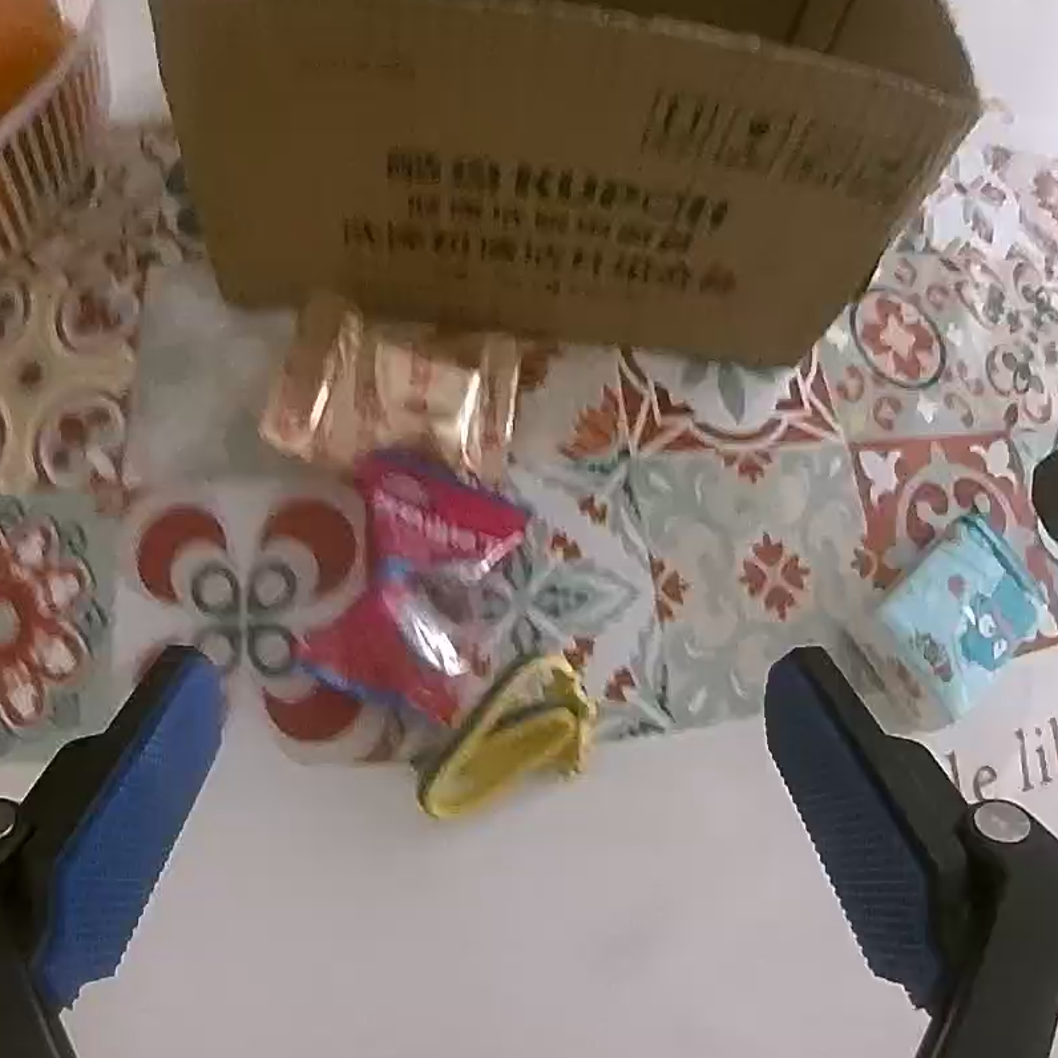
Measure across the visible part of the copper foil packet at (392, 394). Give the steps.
True size: about 8.1 cm
Edge pixels: (282, 369), (513, 423)
Size in the image = sqrt((513 - 282)^2 + (423 - 369)^2) = 237 px
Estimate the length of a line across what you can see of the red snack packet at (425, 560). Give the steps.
True size: about 7.3 cm
Edge pixels: (382, 695), (452, 477)
Size in the image = sqrt((452 - 382)^2 + (695 - 477)^2) = 229 px
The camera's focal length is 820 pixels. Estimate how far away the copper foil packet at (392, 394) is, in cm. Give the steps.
Depth = focal length * true size / size in the image = 820 * 8.1 / 237 = 28.0 cm
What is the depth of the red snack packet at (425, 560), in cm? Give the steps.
Depth = focal length * true size / size in the image = 820 * 7.3 / 229 = 26.1 cm
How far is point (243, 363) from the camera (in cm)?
29.8
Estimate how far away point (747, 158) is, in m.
0.212
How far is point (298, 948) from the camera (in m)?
0.213
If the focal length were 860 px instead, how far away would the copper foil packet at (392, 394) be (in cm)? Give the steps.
Depth = focal length * true size / size in the image = 860 * 8.1 / 237 = 29.4 cm
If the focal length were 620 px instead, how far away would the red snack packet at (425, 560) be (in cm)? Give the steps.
Depth = focal length * true size / size in the image = 620 * 7.3 / 229 = 19.8 cm
